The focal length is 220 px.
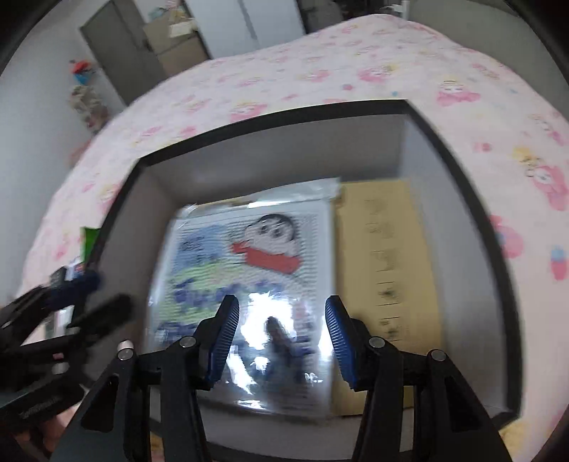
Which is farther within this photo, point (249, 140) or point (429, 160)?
point (249, 140)

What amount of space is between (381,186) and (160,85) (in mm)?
1399

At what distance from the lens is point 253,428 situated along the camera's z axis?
0.14 meters

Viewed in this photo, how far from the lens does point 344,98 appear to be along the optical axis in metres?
0.33

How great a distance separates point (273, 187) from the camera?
242 mm

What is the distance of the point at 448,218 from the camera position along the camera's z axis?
12.1 centimetres

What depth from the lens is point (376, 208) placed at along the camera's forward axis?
190 mm

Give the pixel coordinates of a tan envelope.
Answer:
[388, 284]

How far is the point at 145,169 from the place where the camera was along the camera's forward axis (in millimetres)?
217

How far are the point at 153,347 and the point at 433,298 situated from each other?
0.25 meters

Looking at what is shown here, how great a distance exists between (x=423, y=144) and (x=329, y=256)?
12.3cm

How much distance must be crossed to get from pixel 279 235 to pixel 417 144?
5.83 inches

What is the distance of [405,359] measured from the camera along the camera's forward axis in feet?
0.22

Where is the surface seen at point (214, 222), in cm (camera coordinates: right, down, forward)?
(-6.8, -2.2, 21.5)

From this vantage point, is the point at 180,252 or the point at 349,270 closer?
the point at 349,270

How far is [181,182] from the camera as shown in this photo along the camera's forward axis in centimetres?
24.0

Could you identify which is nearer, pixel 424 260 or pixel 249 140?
pixel 424 260

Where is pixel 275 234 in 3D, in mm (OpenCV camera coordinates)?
(-4, -8, 190)
